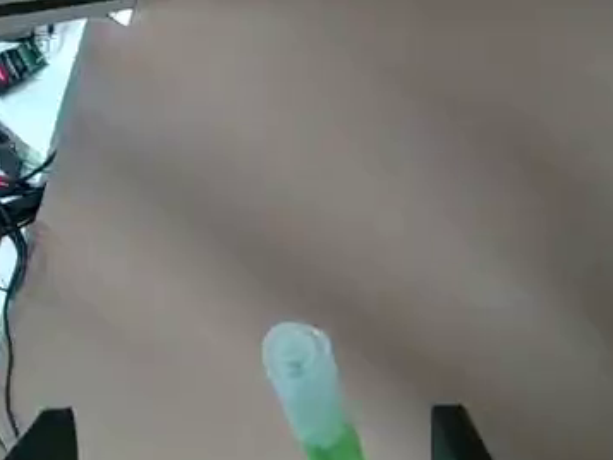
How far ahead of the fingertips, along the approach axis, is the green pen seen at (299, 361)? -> 0.046 m from the fingertips.
